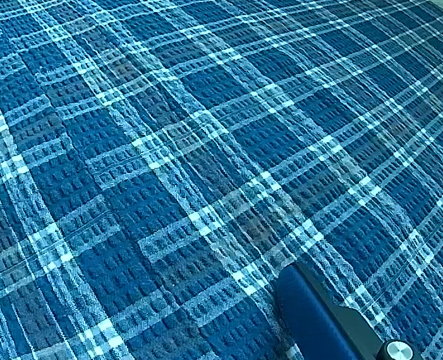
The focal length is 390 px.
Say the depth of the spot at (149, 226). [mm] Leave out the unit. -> 118
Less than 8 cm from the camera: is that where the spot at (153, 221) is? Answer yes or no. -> No.
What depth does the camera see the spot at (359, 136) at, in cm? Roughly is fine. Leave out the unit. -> 17
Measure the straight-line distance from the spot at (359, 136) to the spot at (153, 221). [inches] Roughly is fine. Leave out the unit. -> 4
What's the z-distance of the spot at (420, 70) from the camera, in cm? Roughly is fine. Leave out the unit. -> 24
